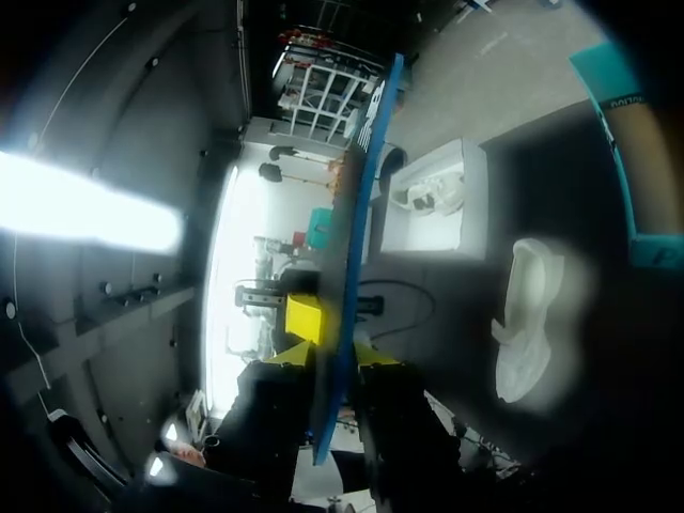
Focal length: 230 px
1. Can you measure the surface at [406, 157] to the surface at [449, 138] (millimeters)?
641mm
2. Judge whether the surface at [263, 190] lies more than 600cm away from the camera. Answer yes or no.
No
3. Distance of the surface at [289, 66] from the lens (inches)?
127.0in
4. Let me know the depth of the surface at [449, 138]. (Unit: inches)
62.6in
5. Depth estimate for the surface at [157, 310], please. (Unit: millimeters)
2786mm
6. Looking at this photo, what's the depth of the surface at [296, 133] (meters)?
4.376m
